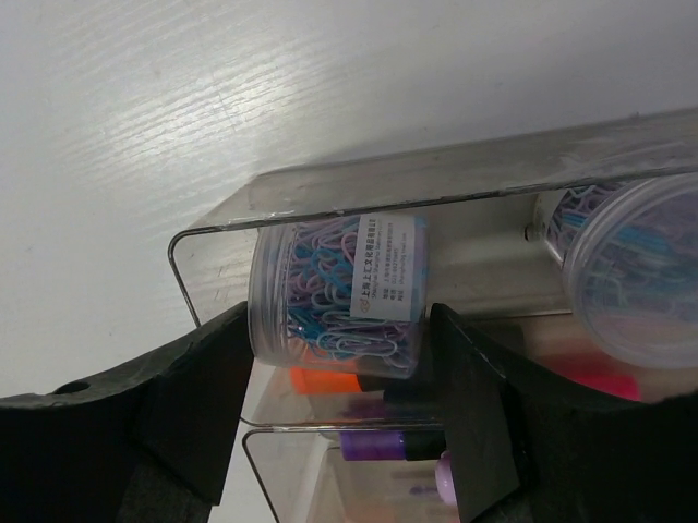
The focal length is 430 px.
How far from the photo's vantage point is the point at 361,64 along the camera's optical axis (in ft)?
0.491

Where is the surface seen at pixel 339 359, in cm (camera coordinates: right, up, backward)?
(-0.6, -3.1, -13.1)

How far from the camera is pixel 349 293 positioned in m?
0.126

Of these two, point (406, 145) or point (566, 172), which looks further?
point (406, 145)

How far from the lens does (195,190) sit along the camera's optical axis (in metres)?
0.181

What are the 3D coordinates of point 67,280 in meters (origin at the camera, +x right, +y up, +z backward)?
(-0.147, -0.011, -0.214)

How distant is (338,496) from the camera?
25.2 centimetres

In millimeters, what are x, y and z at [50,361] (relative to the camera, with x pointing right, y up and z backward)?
(-176, -58, -243)

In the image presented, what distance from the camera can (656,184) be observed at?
0.345ft

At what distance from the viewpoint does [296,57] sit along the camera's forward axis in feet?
0.497

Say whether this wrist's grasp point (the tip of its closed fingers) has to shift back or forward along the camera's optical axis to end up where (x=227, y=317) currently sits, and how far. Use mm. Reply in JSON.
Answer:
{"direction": "back", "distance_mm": 26}

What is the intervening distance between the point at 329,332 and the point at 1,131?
171 millimetres

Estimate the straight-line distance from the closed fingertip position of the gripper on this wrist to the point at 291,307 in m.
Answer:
0.025

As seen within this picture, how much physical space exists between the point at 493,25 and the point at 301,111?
0.072m

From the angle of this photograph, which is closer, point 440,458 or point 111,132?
point 111,132

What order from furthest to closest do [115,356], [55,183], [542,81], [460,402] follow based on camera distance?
[115,356], [55,183], [542,81], [460,402]

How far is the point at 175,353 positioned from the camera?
0.095 m

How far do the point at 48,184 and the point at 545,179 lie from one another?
0.668ft

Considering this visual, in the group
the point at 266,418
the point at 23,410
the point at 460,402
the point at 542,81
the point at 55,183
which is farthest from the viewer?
the point at 55,183

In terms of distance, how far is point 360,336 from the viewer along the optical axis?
0.128 m

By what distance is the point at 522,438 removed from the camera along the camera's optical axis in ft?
0.213

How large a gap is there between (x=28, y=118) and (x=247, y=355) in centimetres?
14.1

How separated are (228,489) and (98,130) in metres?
0.229

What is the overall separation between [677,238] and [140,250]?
20.6cm

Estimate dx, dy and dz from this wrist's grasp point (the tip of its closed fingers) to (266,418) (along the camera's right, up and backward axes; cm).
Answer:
(-3.1, -4.4, -1.9)

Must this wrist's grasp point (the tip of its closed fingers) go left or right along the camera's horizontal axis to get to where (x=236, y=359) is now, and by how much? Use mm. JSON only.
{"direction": "left", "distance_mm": 30}
